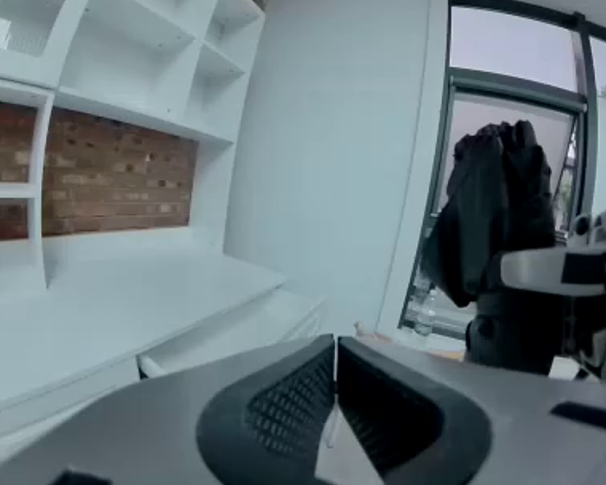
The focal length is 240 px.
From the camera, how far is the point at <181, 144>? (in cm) 112.2 cm
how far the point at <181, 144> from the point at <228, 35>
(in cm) 61.0 cm
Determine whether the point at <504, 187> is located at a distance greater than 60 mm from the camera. yes
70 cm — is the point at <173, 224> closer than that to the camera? no
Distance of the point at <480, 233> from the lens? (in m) 0.149 m
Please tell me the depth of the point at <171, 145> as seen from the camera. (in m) 1.077 m
